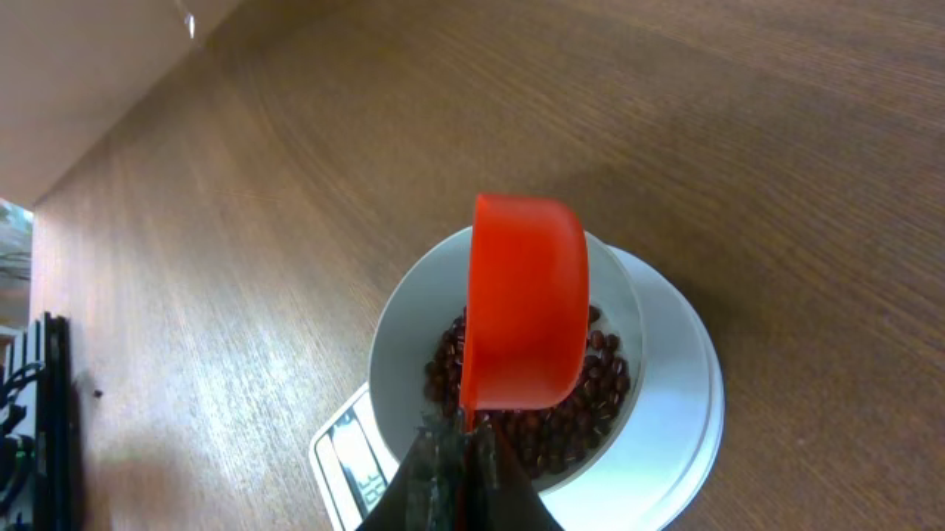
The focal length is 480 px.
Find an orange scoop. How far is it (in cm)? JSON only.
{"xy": [526, 310], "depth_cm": 9.8}
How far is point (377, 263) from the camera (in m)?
0.365
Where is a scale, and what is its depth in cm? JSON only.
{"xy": [631, 493], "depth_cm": 19.0}
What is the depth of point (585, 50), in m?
0.373
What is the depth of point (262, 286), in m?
0.415
